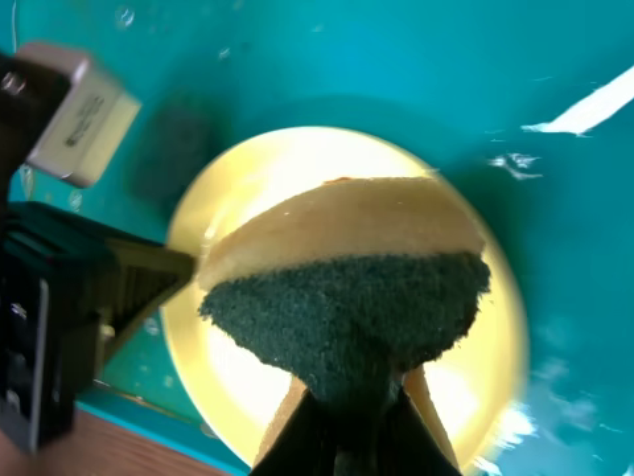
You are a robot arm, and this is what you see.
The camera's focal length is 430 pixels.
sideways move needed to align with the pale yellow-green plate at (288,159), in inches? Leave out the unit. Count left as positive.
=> 1.3
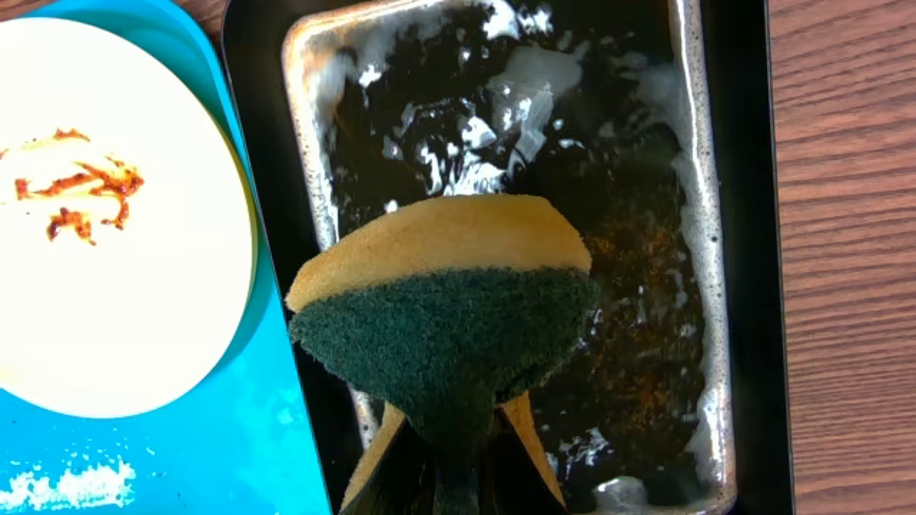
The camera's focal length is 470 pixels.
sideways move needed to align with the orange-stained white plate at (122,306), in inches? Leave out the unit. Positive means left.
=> 6.9
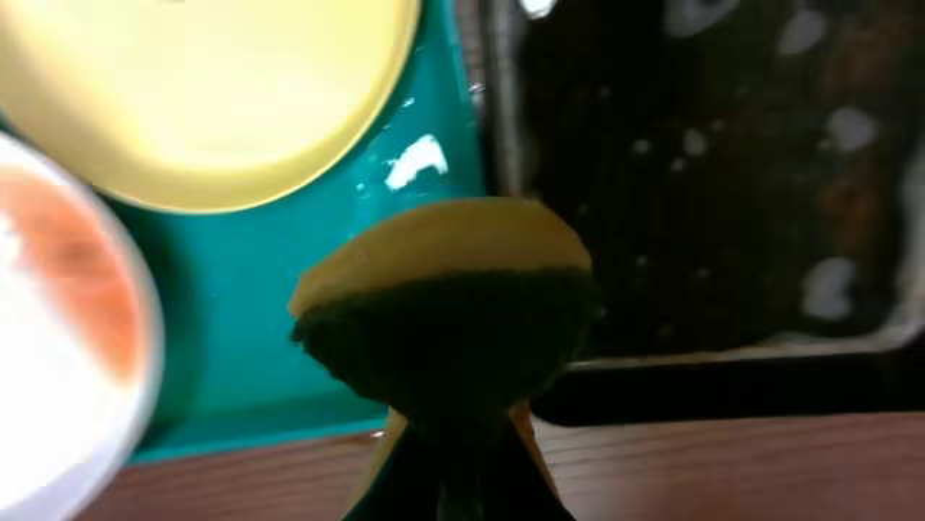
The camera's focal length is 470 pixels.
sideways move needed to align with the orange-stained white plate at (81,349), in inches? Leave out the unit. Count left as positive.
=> 7.1
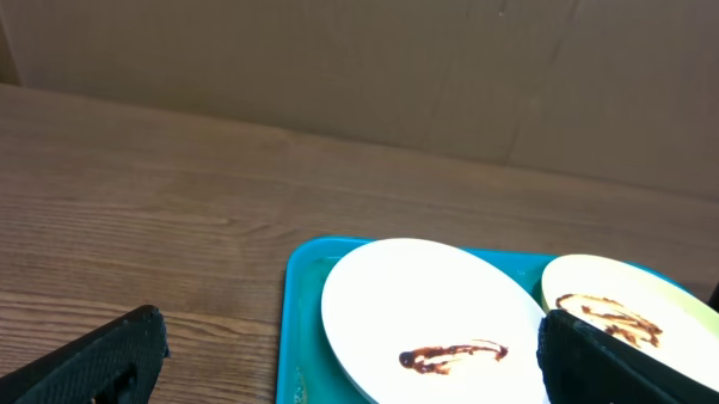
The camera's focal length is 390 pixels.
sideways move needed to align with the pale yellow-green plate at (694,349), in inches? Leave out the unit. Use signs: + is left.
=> -11.9
